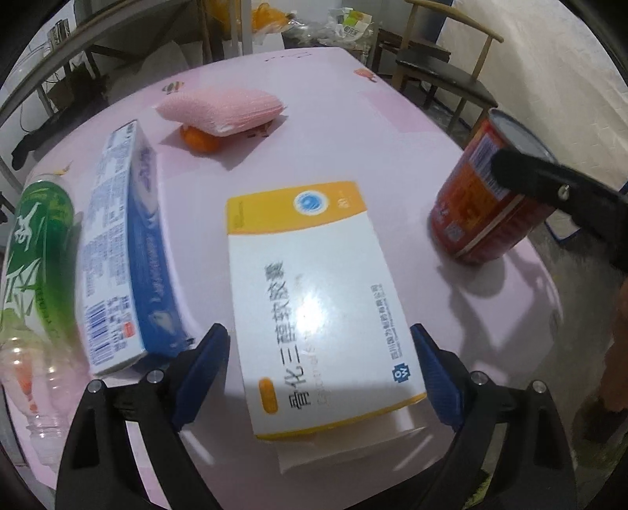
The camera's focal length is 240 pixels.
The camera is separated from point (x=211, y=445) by 3.4 inches.
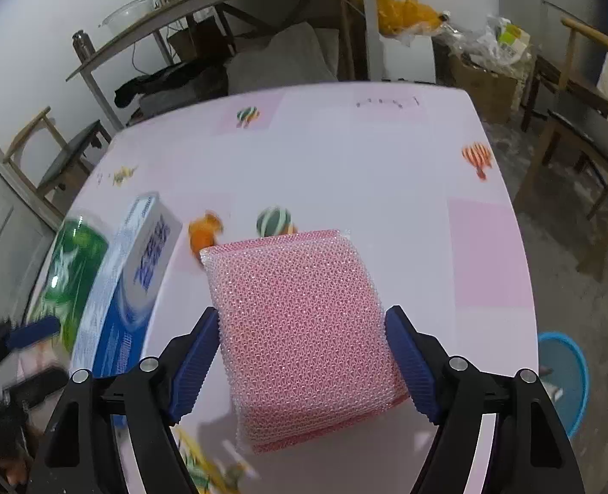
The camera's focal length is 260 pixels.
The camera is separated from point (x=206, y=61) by 34.2 inches.
